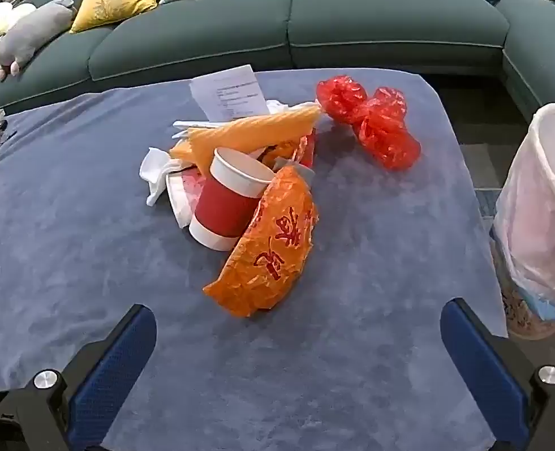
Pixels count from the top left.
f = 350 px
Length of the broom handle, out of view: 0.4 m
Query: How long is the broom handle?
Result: 0.4 m
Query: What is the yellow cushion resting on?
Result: the green sofa
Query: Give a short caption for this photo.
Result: Pile of litter on a grey-blue surface
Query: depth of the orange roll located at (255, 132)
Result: 33.1 centimetres
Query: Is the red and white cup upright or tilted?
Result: The cup is tilted, leaning on the pile.
